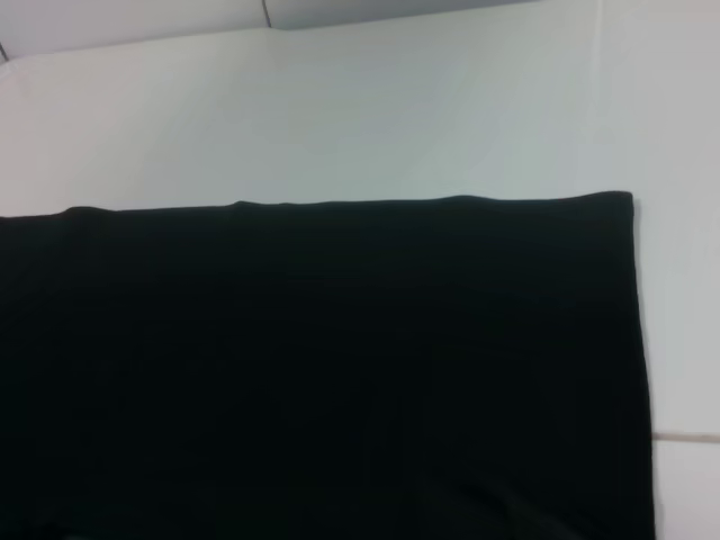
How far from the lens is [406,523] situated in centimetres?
28.2

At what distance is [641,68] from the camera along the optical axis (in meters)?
0.575

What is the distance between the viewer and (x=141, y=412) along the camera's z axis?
36.5 cm

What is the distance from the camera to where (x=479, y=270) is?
401mm

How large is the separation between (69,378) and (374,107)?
13.91 inches

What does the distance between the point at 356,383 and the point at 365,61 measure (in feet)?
1.500

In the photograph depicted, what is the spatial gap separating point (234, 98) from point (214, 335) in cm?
37.1

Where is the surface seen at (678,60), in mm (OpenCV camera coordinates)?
(260, -177, 575)

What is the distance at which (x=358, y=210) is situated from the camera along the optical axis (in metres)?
0.479

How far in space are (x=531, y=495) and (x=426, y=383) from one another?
7.8cm

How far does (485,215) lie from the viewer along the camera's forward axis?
44.5 cm

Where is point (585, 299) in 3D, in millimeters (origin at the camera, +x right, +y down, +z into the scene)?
(117, 15, 365)

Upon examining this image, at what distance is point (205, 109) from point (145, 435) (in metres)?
0.423

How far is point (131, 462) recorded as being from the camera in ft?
1.111

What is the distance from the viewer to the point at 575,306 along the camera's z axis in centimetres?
36.2

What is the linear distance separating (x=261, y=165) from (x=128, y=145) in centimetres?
16.7

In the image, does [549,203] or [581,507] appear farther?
[549,203]

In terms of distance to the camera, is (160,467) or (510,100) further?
(510,100)

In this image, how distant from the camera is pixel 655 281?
369 millimetres

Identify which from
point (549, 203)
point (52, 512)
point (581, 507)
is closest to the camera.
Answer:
point (581, 507)

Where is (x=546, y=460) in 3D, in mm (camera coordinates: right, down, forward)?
(77, 81, 294)

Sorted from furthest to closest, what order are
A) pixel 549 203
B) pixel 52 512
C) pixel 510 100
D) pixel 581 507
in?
pixel 510 100, pixel 549 203, pixel 52 512, pixel 581 507

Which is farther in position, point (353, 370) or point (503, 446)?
point (353, 370)
